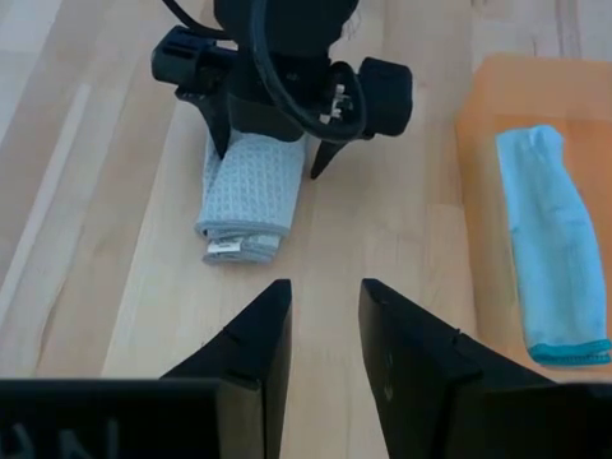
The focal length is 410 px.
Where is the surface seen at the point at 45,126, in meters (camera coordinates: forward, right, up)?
(0.362, -0.238, 0.094)

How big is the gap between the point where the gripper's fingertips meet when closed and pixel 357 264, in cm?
24.3

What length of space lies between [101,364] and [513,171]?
1.205 ft

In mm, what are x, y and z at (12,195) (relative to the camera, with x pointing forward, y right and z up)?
(336, -251, 29)

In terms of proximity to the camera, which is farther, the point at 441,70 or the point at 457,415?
the point at 441,70

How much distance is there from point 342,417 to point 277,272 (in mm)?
121

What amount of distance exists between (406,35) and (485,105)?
0.138 m

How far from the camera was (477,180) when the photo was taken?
36.4cm

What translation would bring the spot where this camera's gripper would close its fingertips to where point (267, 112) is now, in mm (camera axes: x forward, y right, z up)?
(148, -29, 93)

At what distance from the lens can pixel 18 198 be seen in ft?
1.102

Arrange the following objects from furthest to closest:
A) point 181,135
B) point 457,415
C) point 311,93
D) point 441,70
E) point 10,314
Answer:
point 441,70 → point 181,135 → point 10,314 → point 311,93 → point 457,415

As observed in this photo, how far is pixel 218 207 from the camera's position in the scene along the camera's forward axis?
1.038 feet

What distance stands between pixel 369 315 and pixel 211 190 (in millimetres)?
263

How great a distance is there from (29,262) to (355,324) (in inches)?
10.48

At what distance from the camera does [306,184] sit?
37.1cm

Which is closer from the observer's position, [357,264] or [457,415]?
[457,415]

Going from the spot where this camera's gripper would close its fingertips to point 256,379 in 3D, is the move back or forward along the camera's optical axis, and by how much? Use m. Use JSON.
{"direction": "back", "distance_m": 0.048}

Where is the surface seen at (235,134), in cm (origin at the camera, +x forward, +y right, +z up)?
(34.4, -6.0, 7.9)

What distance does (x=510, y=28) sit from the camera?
46.9 centimetres

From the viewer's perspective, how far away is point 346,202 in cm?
36.9

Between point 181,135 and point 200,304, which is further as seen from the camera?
point 181,135

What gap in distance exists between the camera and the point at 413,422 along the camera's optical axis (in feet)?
0.238

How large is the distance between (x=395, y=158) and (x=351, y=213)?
0.239 ft

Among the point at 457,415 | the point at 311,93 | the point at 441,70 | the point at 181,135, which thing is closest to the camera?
the point at 457,415

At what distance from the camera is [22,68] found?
38.1 centimetres

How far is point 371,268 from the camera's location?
1.146ft

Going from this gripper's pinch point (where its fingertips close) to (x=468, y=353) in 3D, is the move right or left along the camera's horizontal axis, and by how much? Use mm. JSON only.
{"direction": "right", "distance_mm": 22}
